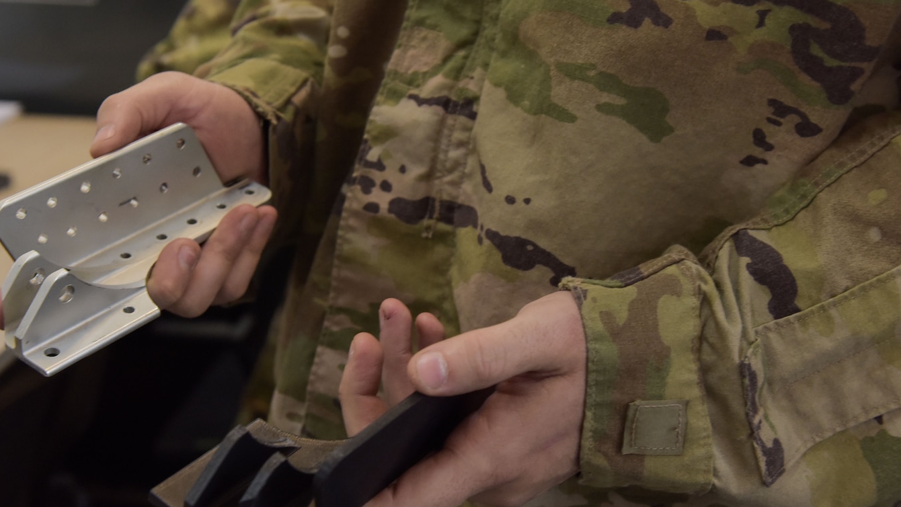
[INFO] the black metal bracket at [304, 475] distance from lens: 21 inches
[INFO] the perforated metal plate camera range: 25 inches
[INFO] the uniform sleeve cuff at [646, 378] depth from viewpoint: 23 inches
[INFO] 3D dist the uniform sleeve cuff at [646, 378] to the perforated metal plate at [104, 243]: 12 inches
